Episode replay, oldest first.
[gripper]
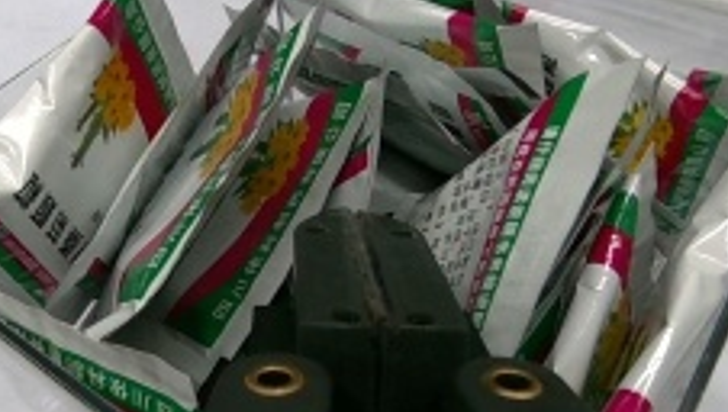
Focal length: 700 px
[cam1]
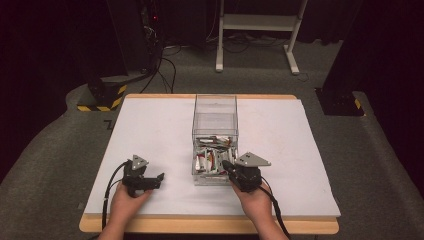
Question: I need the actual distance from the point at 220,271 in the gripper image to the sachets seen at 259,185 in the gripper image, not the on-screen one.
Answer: 22 mm

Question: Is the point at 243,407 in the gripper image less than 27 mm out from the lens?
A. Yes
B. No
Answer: B

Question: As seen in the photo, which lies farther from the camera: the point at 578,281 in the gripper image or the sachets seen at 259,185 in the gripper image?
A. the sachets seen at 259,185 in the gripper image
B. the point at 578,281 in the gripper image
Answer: A

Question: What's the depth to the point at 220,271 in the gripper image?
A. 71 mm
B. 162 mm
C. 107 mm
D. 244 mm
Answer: B

